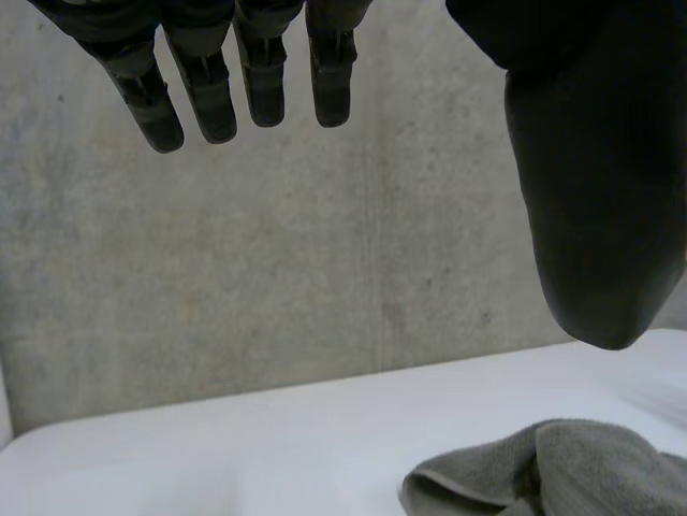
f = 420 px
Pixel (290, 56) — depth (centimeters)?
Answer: around 64.7 cm
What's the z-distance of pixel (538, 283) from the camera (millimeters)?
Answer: around 804 mm
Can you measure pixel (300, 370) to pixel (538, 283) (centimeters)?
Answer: around 47.7 cm
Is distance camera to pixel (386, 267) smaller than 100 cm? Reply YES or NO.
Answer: YES
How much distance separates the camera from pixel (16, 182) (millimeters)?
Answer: around 583 mm
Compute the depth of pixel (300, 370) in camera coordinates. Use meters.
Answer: around 0.713 m
